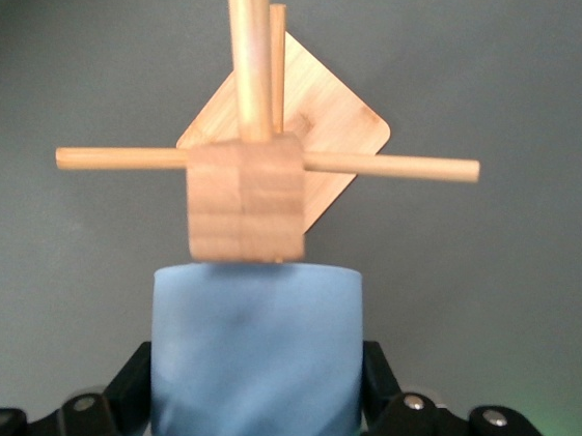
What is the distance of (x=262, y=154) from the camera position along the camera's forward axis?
86 millimetres

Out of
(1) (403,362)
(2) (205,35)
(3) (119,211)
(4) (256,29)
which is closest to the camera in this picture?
(4) (256,29)

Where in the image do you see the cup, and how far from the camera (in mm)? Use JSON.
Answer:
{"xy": [256, 352], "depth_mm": 108}

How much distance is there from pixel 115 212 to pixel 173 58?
175 millimetres

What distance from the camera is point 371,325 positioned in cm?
46.4

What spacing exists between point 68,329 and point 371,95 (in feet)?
1.42

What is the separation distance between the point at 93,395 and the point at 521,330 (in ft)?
1.59

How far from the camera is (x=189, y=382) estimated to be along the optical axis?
109 mm

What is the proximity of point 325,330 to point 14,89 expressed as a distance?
44.7cm

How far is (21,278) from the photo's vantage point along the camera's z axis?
17.65 inches

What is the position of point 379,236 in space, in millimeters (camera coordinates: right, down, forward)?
(96, 21, 442)

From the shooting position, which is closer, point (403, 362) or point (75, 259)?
point (75, 259)

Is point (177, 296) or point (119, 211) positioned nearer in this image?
point (177, 296)

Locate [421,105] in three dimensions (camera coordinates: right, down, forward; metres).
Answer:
(0.133, -0.115, 0.413)

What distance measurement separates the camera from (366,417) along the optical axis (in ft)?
0.43

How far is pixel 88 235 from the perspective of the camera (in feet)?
1.44

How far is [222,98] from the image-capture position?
0.40m

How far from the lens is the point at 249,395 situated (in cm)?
10.6
